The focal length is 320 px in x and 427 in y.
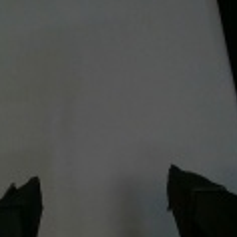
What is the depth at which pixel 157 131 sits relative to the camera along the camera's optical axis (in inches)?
7.77

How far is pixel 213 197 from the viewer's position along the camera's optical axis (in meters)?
0.111

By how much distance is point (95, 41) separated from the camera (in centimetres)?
21.6

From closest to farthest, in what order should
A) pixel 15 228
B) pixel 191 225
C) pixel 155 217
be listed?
1. pixel 15 228
2. pixel 191 225
3. pixel 155 217

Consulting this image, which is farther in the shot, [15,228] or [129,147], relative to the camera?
[129,147]

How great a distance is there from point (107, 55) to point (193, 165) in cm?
7.7

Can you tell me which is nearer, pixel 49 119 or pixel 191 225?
pixel 191 225

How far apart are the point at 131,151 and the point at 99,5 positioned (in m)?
0.082

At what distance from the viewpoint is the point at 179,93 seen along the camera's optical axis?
0.663 ft

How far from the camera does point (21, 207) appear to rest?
10.9 cm

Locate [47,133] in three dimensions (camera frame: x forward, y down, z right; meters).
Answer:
(0.203, 0.007, -0.047)

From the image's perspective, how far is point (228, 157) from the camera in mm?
190

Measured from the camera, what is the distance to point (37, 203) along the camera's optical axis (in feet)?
0.444

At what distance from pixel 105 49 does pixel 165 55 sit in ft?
0.129

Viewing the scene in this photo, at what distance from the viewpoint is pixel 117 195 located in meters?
0.189

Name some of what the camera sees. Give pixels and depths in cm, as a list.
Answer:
- white cutting board [73, 59]: 21.4 cm

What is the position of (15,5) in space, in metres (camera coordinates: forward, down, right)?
(0.229, -0.062, -0.076)

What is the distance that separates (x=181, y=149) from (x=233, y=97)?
0.040m
